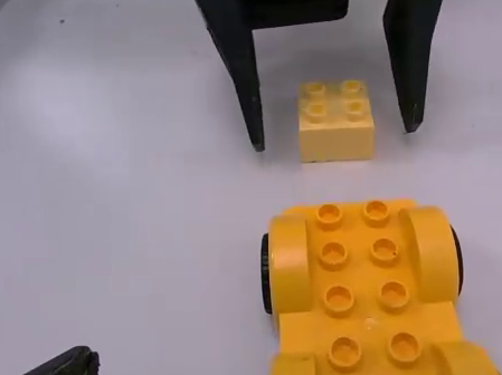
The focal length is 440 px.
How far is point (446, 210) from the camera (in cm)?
17.7
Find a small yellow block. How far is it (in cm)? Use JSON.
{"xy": [337, 131], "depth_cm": 18.5}
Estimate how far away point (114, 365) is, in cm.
14.0
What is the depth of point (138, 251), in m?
0.170
